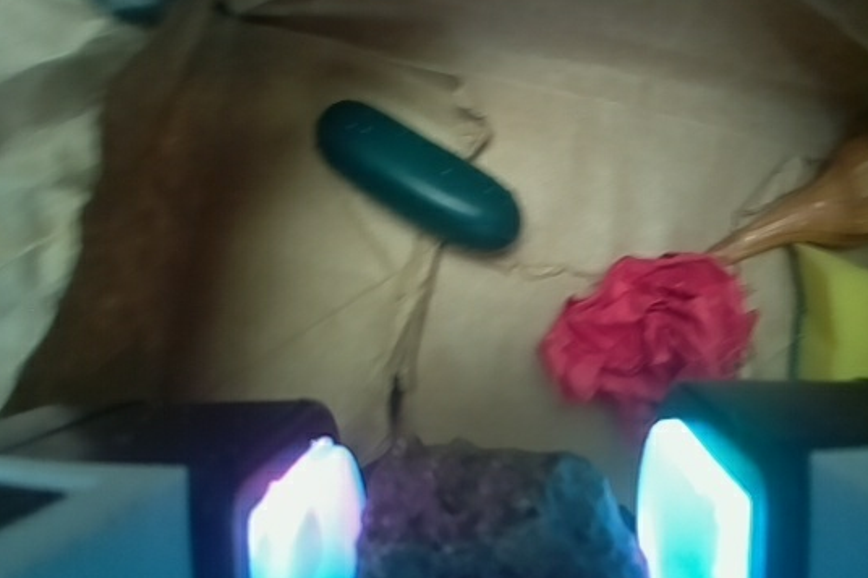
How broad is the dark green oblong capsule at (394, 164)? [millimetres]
25 millimetres.
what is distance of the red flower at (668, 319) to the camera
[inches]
5.7 inches.
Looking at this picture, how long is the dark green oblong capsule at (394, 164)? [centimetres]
7.1 centimetres.
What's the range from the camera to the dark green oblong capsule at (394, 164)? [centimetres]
16.3 centimetres.
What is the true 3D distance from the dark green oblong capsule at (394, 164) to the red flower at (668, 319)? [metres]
0.091 metres.
